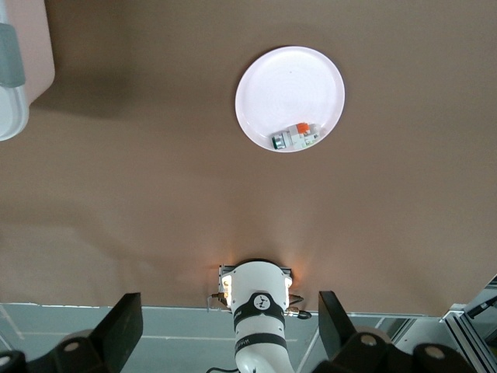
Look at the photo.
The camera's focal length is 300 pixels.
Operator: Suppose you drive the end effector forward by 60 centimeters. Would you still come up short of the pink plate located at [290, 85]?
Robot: No
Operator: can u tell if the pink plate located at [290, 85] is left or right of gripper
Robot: Right
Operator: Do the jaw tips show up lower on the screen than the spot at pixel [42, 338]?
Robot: No
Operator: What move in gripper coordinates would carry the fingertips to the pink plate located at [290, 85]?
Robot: Right 8.1 centimeters / up 19.0 centimeters / forward 36.2 centimeters
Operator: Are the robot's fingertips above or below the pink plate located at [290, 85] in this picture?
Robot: Below
